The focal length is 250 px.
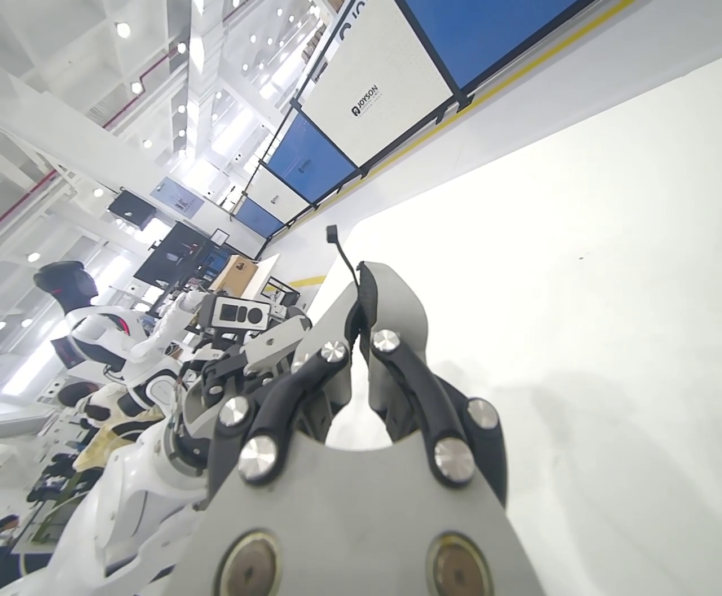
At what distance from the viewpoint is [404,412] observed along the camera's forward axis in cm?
7.9

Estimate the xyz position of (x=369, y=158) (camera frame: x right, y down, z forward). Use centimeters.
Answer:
(-11.9, -132.0, 274.4)

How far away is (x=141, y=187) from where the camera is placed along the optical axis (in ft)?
11.299

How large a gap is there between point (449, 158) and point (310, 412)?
6.559 ft

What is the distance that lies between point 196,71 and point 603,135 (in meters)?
5.943

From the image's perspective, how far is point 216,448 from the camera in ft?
0.209

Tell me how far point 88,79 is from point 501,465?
5636mm

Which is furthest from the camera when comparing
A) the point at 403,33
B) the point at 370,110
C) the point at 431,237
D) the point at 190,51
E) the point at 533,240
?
the point at 190,51

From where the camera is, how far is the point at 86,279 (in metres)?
1.171

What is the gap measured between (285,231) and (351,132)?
2593 millimetres

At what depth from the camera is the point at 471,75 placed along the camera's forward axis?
1.801 meters

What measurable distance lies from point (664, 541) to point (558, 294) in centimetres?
17.1

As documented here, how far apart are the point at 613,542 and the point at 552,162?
37.6 centimetres

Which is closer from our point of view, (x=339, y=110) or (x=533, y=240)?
(x=533, y=240)

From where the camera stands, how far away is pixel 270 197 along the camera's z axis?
402.0cm

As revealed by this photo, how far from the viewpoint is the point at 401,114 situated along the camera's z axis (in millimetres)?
2207

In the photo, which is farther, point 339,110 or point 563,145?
point 339,110

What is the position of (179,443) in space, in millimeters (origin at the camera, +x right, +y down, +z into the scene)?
(-175, 144, 220)

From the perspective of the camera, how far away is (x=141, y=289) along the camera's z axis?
379.6cm

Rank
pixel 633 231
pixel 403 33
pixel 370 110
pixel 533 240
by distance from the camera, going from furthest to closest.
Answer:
pixel 370 110 > pixel 403 33 > pixel 533 240 > pixel 633 231

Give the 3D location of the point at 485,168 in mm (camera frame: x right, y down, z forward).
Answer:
(184, -194, 437)

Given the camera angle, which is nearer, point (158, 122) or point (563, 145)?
point (563, 145)

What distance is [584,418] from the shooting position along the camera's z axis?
18.8cm
